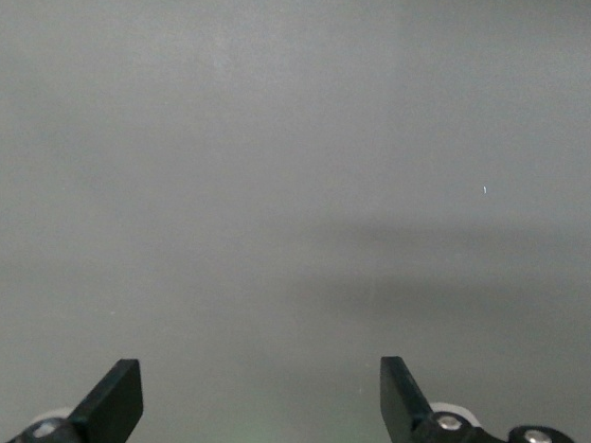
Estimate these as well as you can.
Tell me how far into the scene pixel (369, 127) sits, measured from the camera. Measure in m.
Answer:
It's about 0.515 meters away.
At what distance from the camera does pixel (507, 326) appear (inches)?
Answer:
Somewhere near 22.3 inches.
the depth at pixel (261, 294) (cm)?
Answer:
Depth: 57.8 centimeters.
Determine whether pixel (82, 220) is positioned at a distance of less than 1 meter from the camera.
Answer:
yes
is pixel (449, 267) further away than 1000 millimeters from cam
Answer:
no
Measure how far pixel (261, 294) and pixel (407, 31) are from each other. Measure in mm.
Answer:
Close to 384 millimeters.
